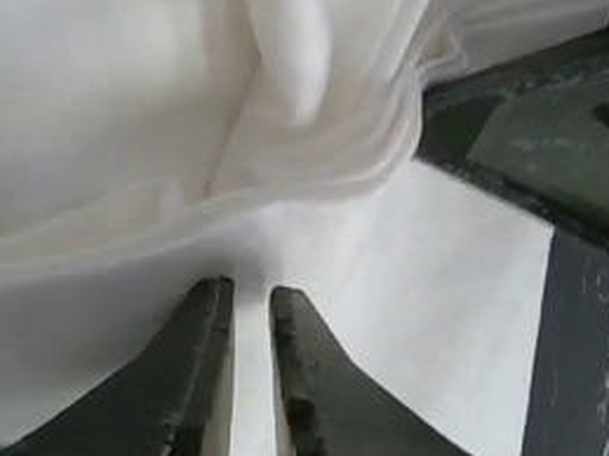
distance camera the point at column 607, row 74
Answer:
17.1 centimeters
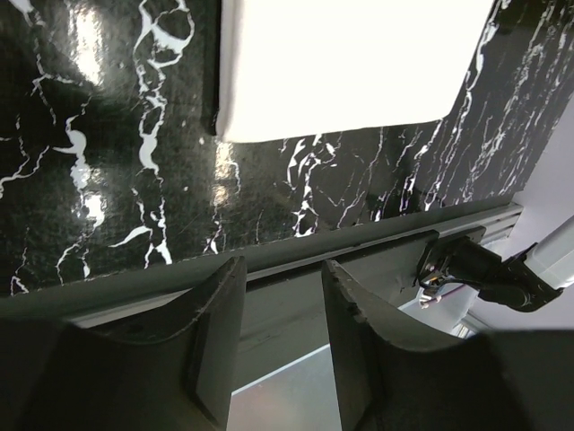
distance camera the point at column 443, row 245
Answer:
51.0 centimeters
